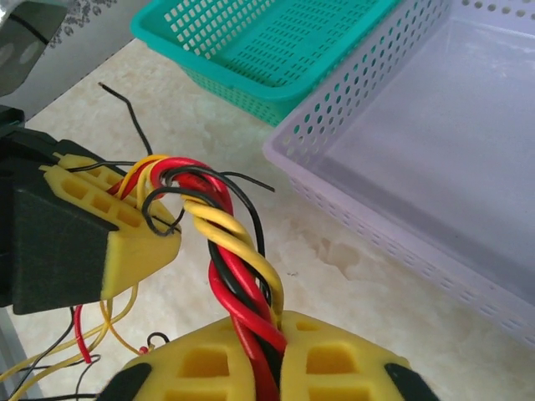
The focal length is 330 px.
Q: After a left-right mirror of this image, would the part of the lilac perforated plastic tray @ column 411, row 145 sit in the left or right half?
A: left
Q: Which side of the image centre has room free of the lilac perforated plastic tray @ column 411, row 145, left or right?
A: left
